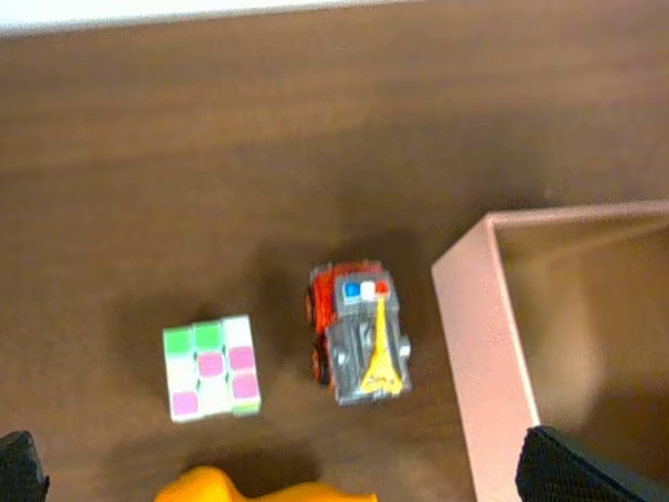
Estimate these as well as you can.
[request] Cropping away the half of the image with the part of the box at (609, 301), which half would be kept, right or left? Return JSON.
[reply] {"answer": "left"}
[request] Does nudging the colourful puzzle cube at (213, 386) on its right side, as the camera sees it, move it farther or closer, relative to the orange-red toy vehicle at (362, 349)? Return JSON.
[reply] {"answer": "farther"}
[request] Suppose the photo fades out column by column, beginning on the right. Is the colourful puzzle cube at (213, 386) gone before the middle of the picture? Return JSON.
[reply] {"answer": "no"}
